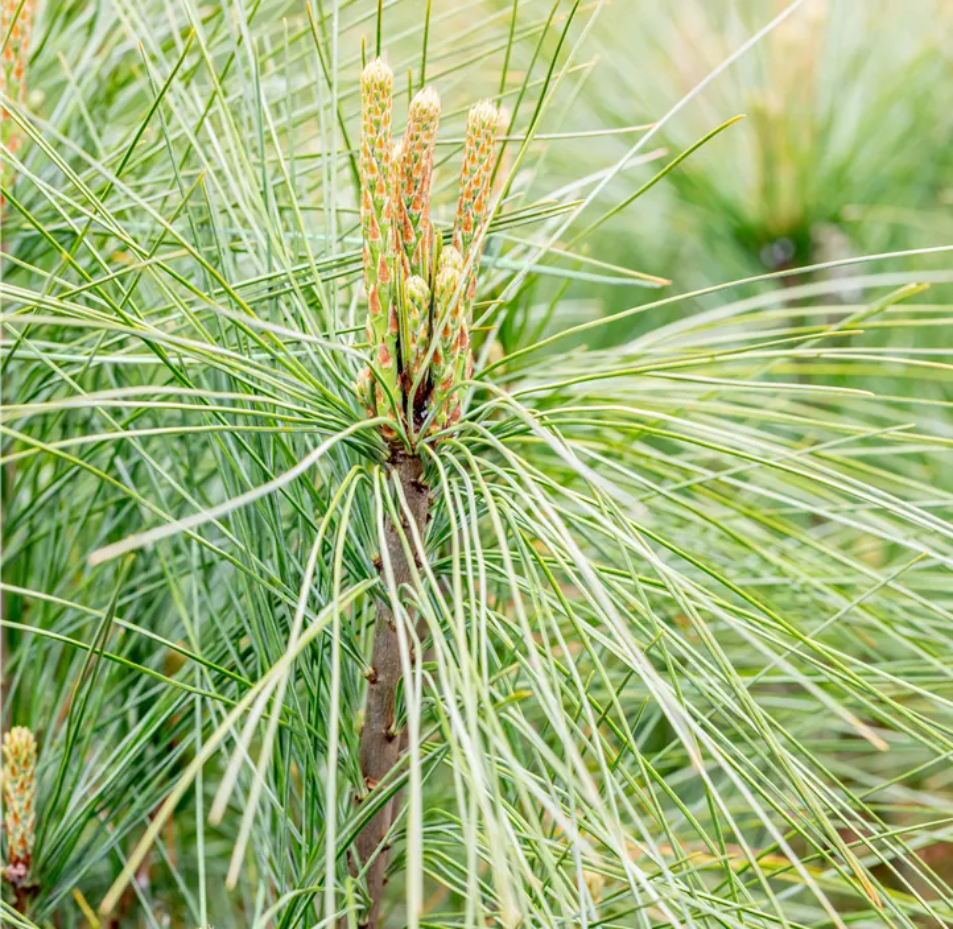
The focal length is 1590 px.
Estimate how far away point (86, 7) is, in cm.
65.2
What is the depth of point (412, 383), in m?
0.469
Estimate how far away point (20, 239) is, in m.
0.609
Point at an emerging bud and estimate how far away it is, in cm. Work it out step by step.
Position in the image: (379, 219)
Endpoints: (376, 58), (384, 409)
Size in the image = √((384 - 376)² + (409 - 58)²) = 351 px
Actual size ≈ 10.2 cm
Depth = focal length · actual size / size in the image = 1590 · 10.2 / 351 = 46.2 cm
